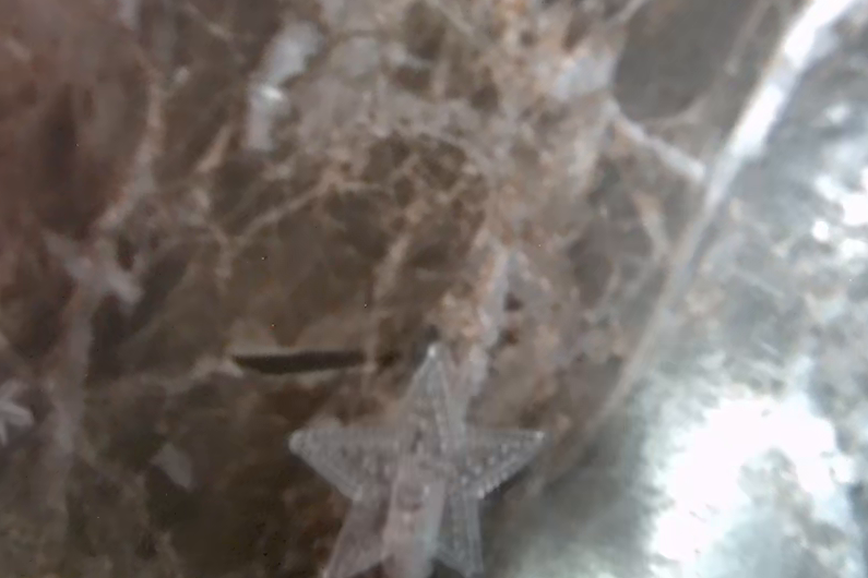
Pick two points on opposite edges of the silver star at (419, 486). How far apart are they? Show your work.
Actual size ≈ 2.2 cm
Endpoints: (382, 427), (477, 575)
Size in pixels = √((477 - 382)² + (575 - 427)²) = 176 px
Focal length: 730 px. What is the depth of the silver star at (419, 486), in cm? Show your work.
Distance = focal length · actual size / size in pixels = 730 · 2.2 / 176 = 9.1 cm
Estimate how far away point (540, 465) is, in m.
0.092
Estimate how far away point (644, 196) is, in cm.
8.6
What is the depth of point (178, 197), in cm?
9.0
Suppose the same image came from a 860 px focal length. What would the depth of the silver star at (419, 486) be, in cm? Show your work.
Distance = focal length · actual size / size in pixels = 860 · 2.2 / 176 = 10.8 cm
